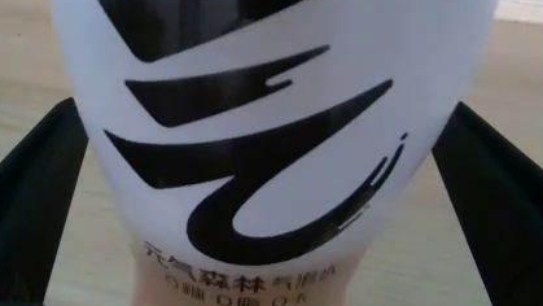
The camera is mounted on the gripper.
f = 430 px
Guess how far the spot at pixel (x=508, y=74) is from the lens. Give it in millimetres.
About 340 millimetres from the camera.
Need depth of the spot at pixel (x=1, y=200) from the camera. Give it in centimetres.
Close to 7.8 centimetres.
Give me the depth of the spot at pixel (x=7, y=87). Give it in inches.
Estimated at 11.0 inches.
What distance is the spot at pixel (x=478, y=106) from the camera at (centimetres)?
Roughly 30.7 centimetres.
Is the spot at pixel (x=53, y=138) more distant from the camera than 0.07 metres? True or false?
true
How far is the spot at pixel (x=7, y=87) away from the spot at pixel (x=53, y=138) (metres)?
Straight line: 0.232 metres.
